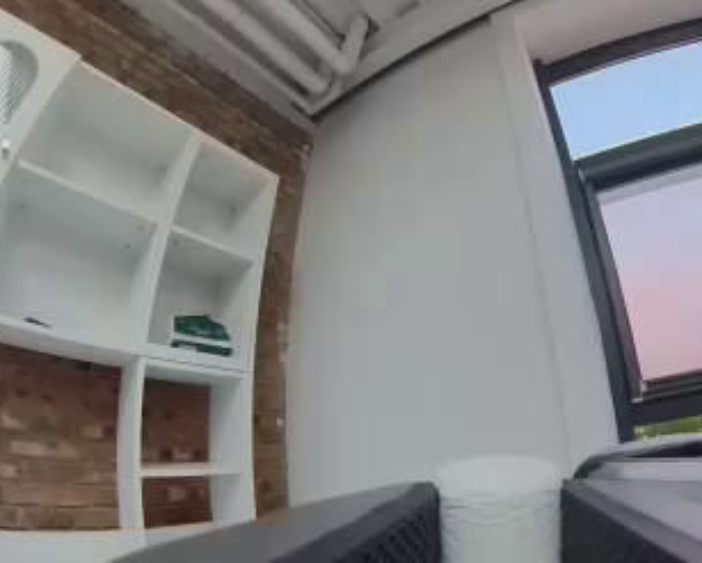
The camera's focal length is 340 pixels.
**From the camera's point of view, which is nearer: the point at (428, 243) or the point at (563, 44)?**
The point at (428, 243).

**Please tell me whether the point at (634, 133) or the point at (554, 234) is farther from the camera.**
The point at (634, 133).

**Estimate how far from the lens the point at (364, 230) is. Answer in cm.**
142.5 cm.

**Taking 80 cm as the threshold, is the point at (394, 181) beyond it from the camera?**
Yes.

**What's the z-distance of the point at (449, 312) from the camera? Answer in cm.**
99.8 cm.

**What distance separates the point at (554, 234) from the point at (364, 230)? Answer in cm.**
78.1 cm.

